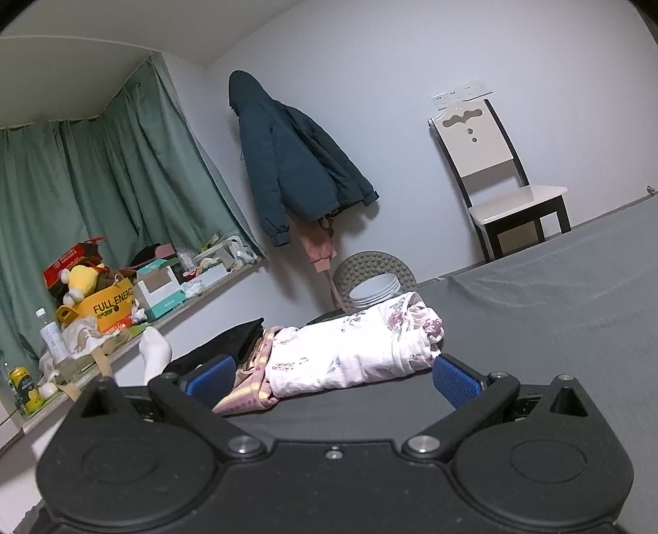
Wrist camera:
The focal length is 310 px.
The distance between the camera and the spot at (120, 292) comes out to 3ft.
The spot at (246, 125) appears at a camera distance of 4ft.
Seen from the camera, the spot at (274, 136) lies at a depth of 4ft.
Given the spot at (247, 409) and the spot at (133, 245), the farther one from the lens is the spot at (133, 245).
The range from the camera to the spot at (272, 258) is 5ft.
The vector from the spot at (272, 258) to the spot at (274, 136) has a length of 2ft.
